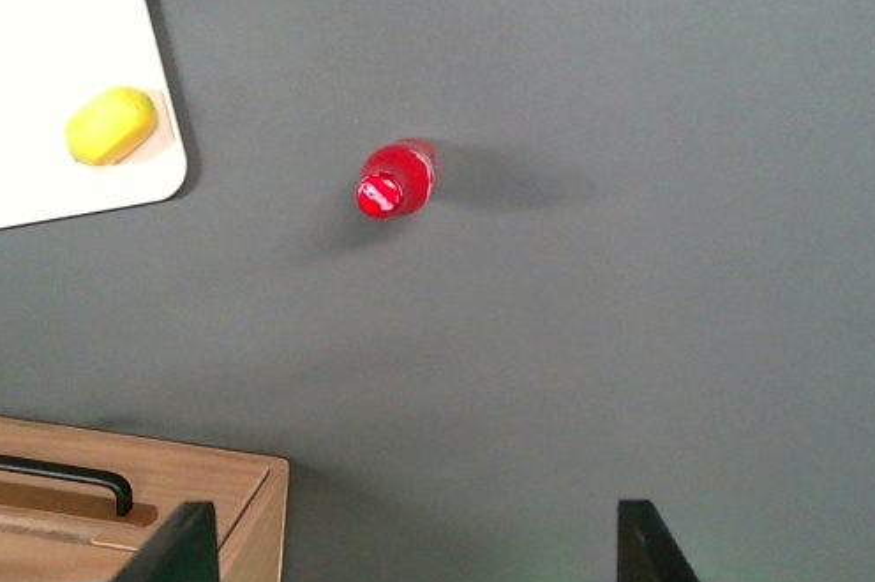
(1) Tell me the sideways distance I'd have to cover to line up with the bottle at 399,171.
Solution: 25 mm left
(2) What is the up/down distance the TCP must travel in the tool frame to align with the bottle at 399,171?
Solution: 85 mm up
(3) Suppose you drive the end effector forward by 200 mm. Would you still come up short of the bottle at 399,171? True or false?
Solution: true
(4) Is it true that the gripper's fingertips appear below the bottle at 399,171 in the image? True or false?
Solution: true
